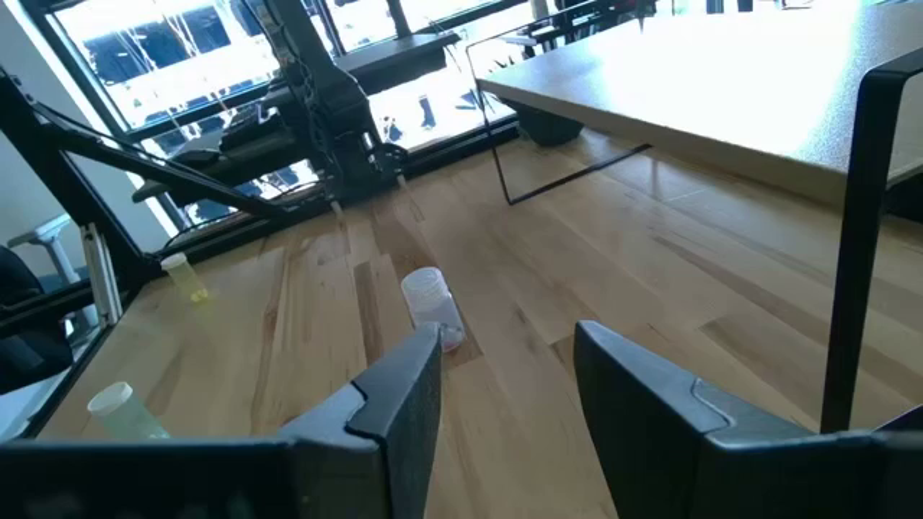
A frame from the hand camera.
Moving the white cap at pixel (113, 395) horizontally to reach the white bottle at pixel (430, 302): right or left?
right
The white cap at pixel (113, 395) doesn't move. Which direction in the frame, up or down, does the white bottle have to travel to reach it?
down
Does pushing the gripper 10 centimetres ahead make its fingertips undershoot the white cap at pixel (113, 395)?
yes
